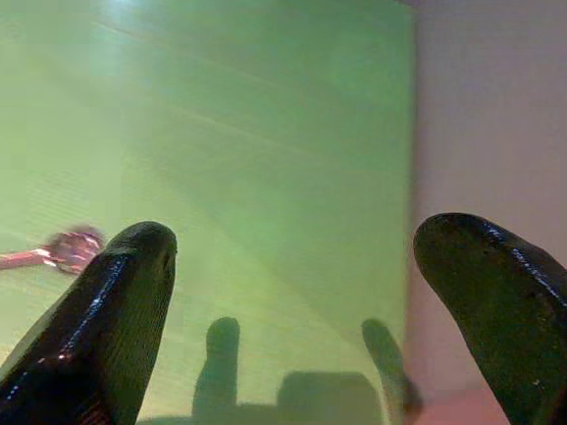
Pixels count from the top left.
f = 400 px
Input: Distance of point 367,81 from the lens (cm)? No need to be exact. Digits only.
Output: 31
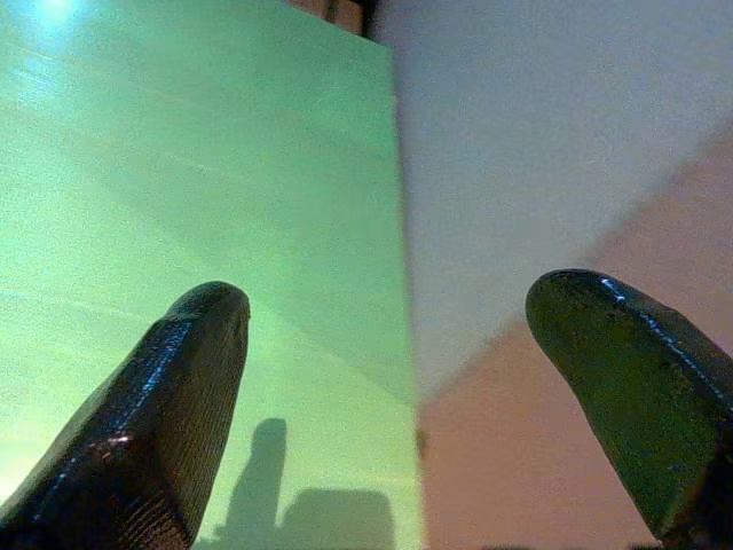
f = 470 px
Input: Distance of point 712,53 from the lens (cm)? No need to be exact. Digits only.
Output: 12
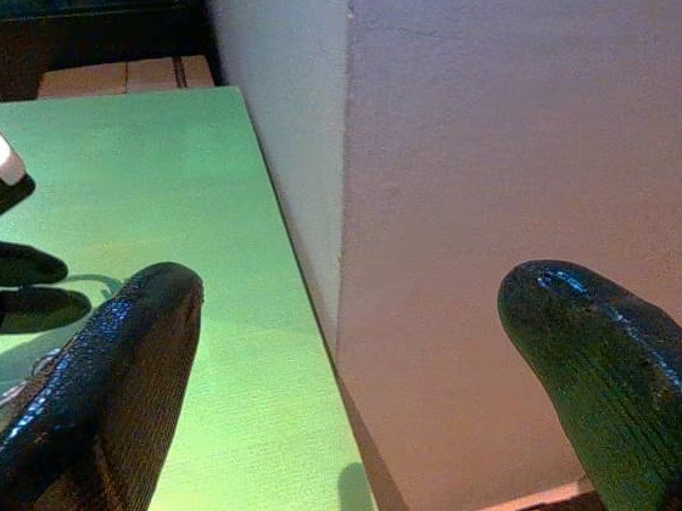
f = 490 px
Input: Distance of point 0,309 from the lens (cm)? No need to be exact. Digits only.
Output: 25
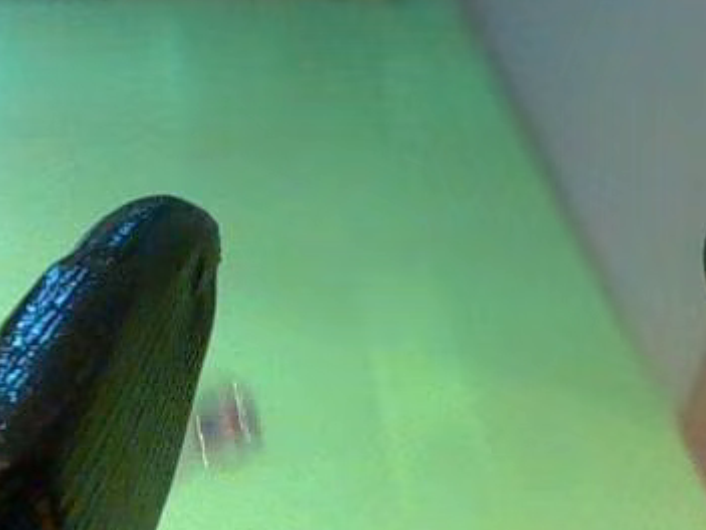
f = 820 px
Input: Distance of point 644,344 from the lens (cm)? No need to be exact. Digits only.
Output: 33
